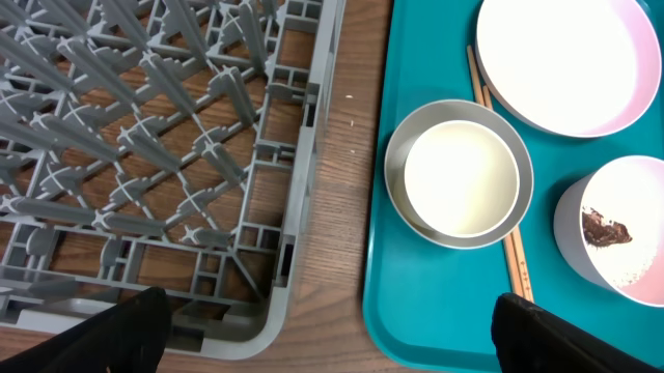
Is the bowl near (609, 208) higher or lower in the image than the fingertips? higher
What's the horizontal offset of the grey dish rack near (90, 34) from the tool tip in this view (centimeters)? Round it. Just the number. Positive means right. -21
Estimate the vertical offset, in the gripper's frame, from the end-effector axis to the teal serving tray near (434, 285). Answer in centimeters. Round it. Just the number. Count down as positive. 13
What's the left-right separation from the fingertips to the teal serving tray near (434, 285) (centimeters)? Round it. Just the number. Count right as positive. 9
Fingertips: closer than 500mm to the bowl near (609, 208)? yes
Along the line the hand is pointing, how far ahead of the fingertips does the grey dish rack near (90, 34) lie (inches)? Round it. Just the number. 10
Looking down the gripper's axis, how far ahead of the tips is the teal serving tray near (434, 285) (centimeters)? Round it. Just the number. 16
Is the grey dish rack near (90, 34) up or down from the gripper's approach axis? up
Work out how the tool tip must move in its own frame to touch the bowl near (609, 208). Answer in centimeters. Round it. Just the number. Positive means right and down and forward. 25, 8, 19
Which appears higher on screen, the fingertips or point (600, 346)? the fingertips
